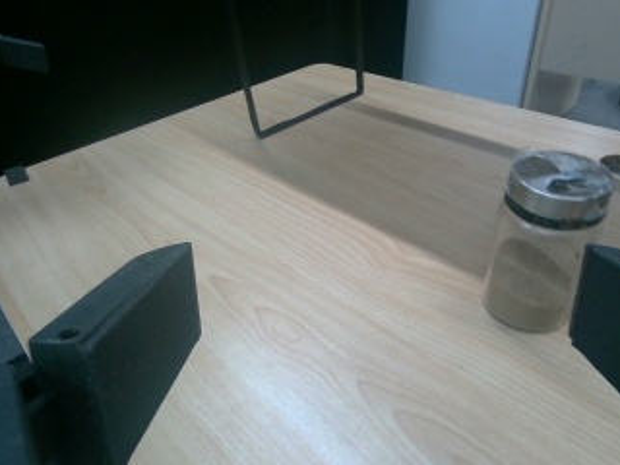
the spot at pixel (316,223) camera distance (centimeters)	43.0
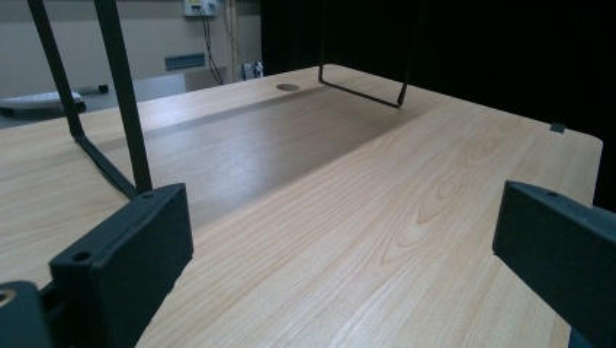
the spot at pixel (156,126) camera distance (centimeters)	47.5
